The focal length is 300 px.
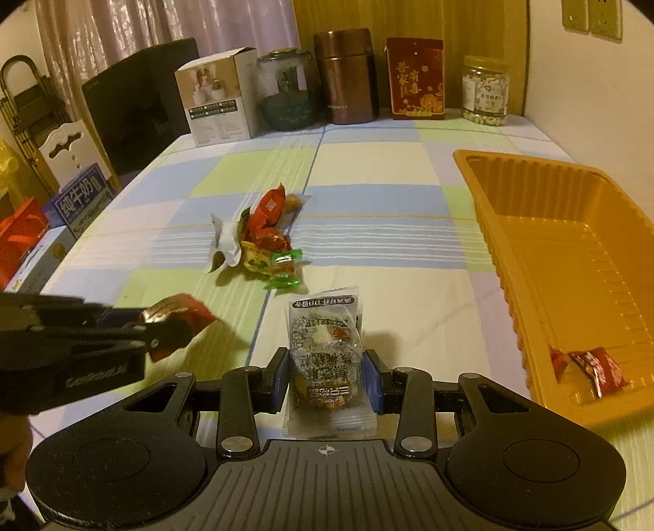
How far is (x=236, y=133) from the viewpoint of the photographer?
1.774 feet

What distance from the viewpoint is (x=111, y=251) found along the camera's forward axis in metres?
0.348

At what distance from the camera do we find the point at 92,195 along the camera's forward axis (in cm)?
72.8

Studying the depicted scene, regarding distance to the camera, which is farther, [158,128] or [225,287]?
[158,128]

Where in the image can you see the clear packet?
(324, 350)

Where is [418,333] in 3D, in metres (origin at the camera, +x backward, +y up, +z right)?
(-0.212, -0.036, 0.067)

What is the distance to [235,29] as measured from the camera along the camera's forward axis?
3.427 feet

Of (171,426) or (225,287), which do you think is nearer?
(171,426)

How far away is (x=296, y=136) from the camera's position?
1.731 ft

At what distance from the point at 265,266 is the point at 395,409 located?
0.205 meters

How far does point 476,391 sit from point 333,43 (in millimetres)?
579

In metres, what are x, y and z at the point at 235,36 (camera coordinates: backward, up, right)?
(-1.074, 1.196, -0.437)

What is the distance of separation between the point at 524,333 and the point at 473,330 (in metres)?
0.077

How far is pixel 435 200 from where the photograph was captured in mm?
326

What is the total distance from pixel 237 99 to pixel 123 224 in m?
0.310

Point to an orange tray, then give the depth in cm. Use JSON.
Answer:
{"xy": [572, 253], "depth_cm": 23.8}

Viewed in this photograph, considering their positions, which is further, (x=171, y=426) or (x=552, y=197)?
(x=552, y=197)

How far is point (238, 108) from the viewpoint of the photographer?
499mm

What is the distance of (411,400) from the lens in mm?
77
